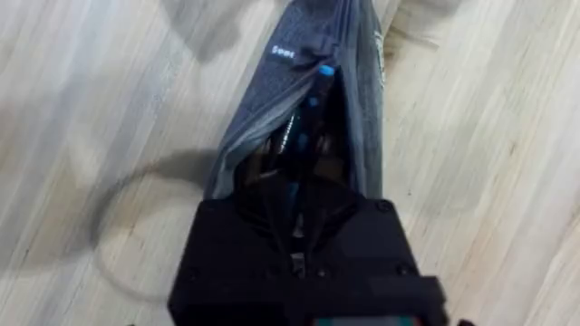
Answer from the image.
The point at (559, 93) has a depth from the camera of 295 millimeters.
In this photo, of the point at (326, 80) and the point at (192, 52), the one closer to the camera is the point at (326, 80).
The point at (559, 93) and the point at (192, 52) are 318 millimeters apart.
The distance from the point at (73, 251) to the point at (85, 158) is 72 millimeters.
